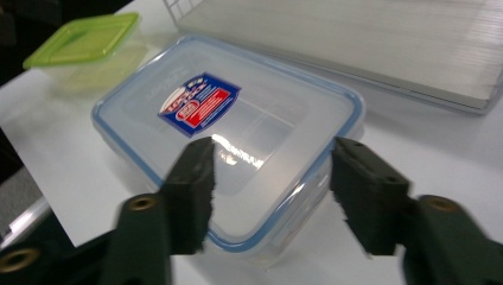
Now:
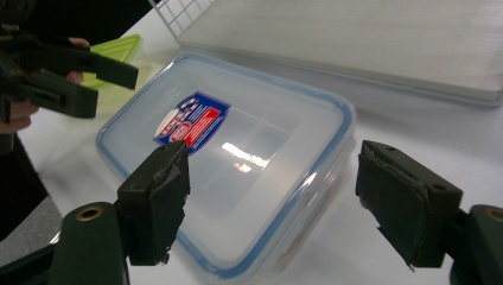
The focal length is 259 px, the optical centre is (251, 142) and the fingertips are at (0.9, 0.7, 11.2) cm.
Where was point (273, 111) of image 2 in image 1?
[283, 98]
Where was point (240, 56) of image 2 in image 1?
[242, 46]
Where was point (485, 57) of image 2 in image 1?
[476, 69]
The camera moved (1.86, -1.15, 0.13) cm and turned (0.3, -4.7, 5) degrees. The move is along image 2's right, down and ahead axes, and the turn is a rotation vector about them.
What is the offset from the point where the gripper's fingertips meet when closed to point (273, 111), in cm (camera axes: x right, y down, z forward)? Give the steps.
Same point in image 1: (283, 98)
Lens distortion: small
Without the rotation = (283, 98) rotated by (-0.3, 4.7, -5) degrees = (301, 95)
Disparity in x = 301 - 273 = 28 px
Pixels from centre = 301 - 251 = 50 px
Depth = (focal length · move right - pixels from centre · move ahead) / disparity = (259 · 1.86 - 50 · 0.13) / 28 = (481.74 - 6.5) / 28 = 475.24 / 28 = 17.0 cm
Right of the camera = (x - centre x) · depth / focal length = (273 - 251) · 17.0 / 259 = 1.4 cm
Down from the camera = (y - centre y) · depth / focal length = (111 - 142) · 17.0 / 259 = -2.0 cm
Offset = (right, down, depth) - fingertips = (1.4, -2.0, 17.0) - (0.9, 0.7, 11.2) = (0.5, -2.7, 5.8) cm
Between the fingers? no
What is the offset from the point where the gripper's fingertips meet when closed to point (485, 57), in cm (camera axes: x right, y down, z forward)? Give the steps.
Same point in image 1: (476, 69)
Lens distortion: small
Without the rotation = (476, 69) rotated by (-0.3, 4.7, -5) degrees = (508, 43)
Disparity in x = 508 - 485 = 23 px
Pixels from centre = 508 - 251 = 257 px
Depth = (focal length · move right - pixels from centre · move ahead) / disparity = (259 · 1.86 - 257 · 0.13) / 23 = (481.74 - 33.41) / 23 = 448.33 / 23 = 19.5 cm
Right of the camera ≈ 17.8 cm
Down from the camera ≈ -6.4 cm
Offset = (right, down, depth) - fingertips = (17.8, -6.4, 19.5) - (0.9, 0.7, 11.2) = (16.9, -7.1, 8.3) cm
Between the fingers? no
